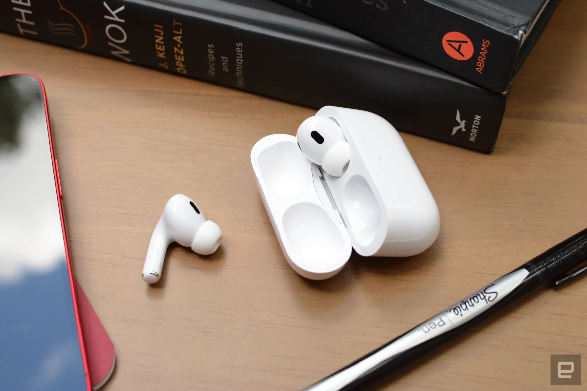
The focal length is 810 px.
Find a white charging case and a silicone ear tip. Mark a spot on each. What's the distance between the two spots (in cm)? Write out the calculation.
White charging case: pixel (347, 199), depth ≈ 29.3 cm
Silicone ear tip: pixel (337, 159), depth ≈ 29.0 cm
Offset across the image ≈ 1.5 cm
Depth offset = 29.3 - 29.0 = 0.3 cm
Straight-line distance = √(offset across the image² + depth offset²) = √(1.5² + 0.3²) = 1.5 cm
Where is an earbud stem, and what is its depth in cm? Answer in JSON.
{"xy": [156, 254], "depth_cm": 28.4}
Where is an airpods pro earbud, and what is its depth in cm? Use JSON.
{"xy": [181, 233], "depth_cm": 28.4}
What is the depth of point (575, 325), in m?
0.280
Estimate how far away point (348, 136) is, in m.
0.291
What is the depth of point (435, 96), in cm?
31.0
